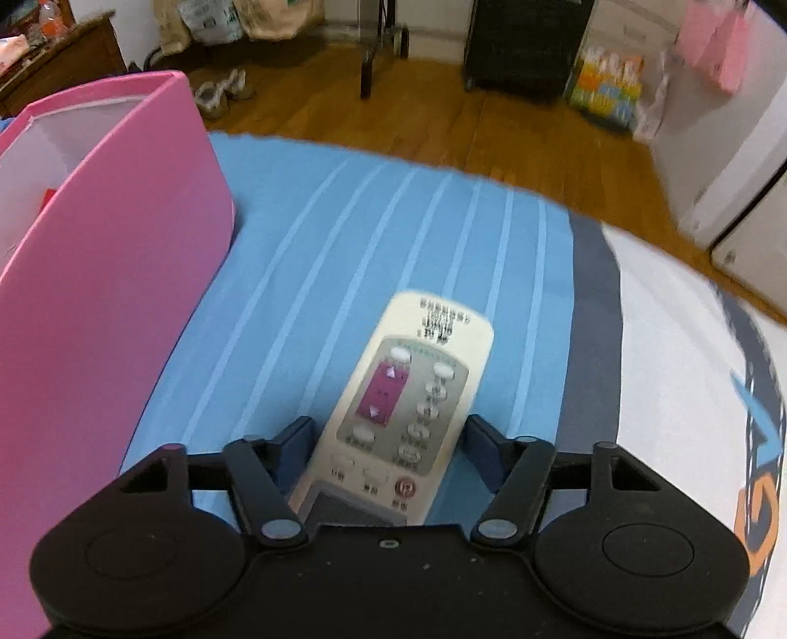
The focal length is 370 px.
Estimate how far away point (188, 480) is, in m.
0.069
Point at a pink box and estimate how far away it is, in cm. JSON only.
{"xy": [99, 275], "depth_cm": 12.0}
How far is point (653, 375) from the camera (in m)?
0.181
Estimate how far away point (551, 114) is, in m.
1.043
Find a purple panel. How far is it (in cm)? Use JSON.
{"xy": [383, 394], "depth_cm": 16.1}
